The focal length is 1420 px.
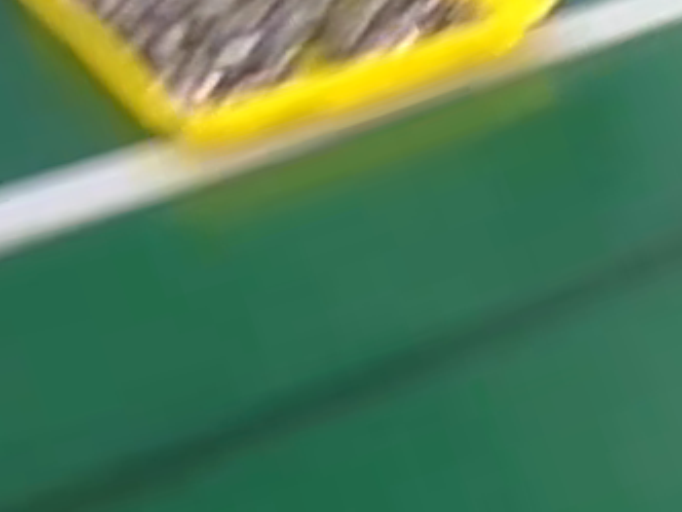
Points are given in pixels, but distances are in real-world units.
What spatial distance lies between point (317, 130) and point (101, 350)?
0.166 metres

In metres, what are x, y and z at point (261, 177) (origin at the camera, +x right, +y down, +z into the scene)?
(-0.041, -0.041, 0.752)

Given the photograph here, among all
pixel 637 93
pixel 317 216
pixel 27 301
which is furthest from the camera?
pixel 637 93

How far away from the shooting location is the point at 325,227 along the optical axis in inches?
30.63

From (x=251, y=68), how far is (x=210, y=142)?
0.069 m

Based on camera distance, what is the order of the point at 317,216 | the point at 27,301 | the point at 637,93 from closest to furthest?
the point at 27,301 < the point at 317,216 < the point at 637,93

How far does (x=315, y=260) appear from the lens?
0.774 m

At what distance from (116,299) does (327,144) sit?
0.145m

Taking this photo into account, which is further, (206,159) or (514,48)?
(514,48)

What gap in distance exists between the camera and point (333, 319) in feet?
2.561

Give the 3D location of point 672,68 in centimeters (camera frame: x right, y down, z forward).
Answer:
(25.2, -14.2, 105.8)

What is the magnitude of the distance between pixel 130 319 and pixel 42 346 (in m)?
0.046

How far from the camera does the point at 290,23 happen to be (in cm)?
83.6

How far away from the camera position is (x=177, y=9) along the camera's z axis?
86.0cm

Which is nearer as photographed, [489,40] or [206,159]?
[206,159]

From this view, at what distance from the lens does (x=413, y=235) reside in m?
0.825

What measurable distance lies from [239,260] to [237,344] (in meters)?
0.044

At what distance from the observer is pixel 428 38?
0.817 m

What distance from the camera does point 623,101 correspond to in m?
1.033

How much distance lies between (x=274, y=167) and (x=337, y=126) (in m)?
0.048

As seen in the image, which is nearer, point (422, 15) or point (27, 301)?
point (27, 301)

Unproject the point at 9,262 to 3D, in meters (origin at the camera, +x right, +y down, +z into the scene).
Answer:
(-0.157, 0.003, 0.690)

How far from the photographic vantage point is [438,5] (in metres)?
0.841
